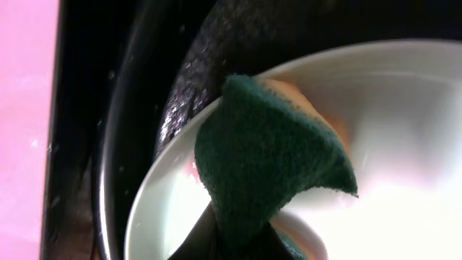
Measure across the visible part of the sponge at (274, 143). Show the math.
Actual size ≈ 4.6 cm
Opposite edges: (200, 178), (325, 120)
Size in pixels = √((325 - 200)² + (178 - 120)²) = 138 px
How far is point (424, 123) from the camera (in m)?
0.086
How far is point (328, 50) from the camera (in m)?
0.076
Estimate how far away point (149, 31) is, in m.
0.074
